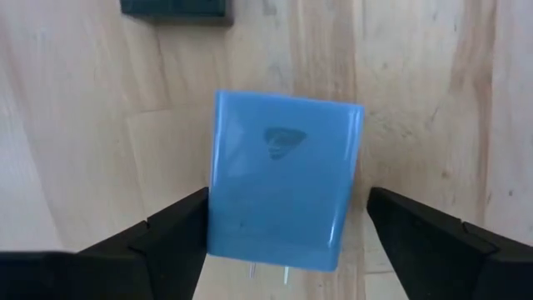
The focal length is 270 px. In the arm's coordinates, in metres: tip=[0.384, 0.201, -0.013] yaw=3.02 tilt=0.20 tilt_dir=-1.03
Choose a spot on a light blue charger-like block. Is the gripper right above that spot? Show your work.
Light blue charger-like block: at (286, 138)
Going straight down, the gripper lands at: (294, 197)
Offset right in the image ≈ -0.002 m
Offset up in the image ≈ 0.029 m
Image right, in the arm's axes = (cos(yaw), sin(yaw)) = (cos(3.02), sin(3.02)) = (-0.993, 0.121)
Image up, in the arm's axes = (-sin(yaw), cos(yaw)) = (-0.121, -0.993)
Move = offset right · image right + offset up · image up = -0.002 · (-0.993, 0.121) + 0.029 · (-0.121, -0.993) = (-0.002, -0.029) m
Goal = tip + move = (0.384, 0.201) + (-0.002, -0.029) = (0.382, 0.172) m
Distance to move = √((-0.002)² + (-0.029)²) = 0.029 m
Lined up (within 0.02 m)? 0.029 ≥ 0.02, so no
